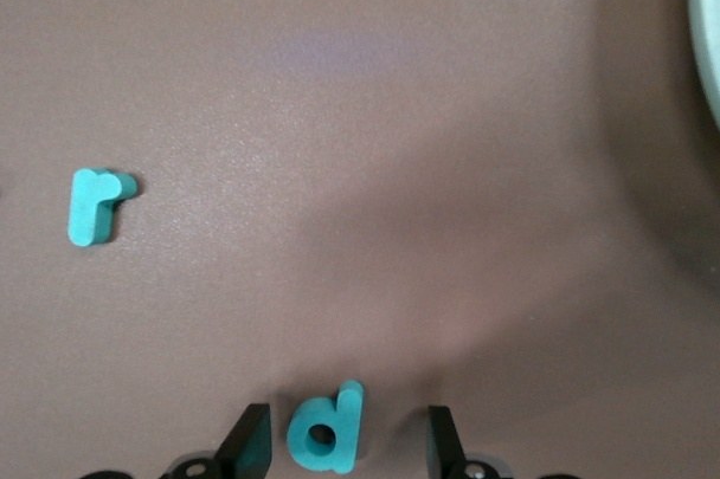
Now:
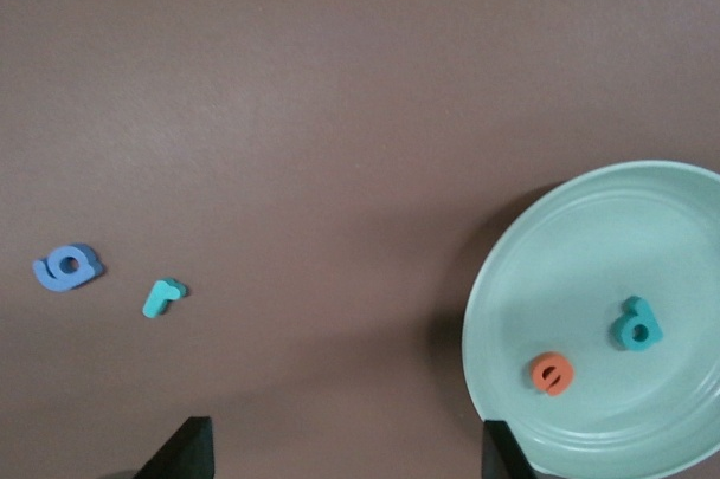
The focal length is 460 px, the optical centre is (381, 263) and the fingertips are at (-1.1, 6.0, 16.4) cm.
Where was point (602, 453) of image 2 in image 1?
out of view
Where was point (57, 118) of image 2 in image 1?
out of view
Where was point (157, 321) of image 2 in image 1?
[104, 256]
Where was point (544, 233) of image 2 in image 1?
out of view
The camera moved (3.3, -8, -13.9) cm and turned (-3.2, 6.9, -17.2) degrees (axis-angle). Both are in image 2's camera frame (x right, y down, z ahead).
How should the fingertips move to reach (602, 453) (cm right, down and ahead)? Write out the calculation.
Same point in image 1: out of view, so can't triangulate
Estimated depth ≈ 29.4 cm
Right of the camera ≈ 14.3 cm
Down from the camera ≈ 12.3 cm
From the fingertips = (right, down, depth) - fingertips = (14.3, 12.3, 29.4) - (-1.1, 6.0, 16.4) = (15.4, 6.3, 13.0) cm
Would closing now pinch that exact spot? no
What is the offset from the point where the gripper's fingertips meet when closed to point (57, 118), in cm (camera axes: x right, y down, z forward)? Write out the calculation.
Same point in image 1: out of view, so can't triangulate
Estimated depth ≈ 25.9 cm
Right of the camera ≈ -18.5 cm
Down from the camera ≈ -8.3 cm
From the fingertips = (right, down, depth) - fingertips = (-18.5, -8.3, 25.9) - (-1.1, 6.0, 16.4) = (-17.4, -14.3, 9.5) cm
Would closing now pinch that exact spot? no
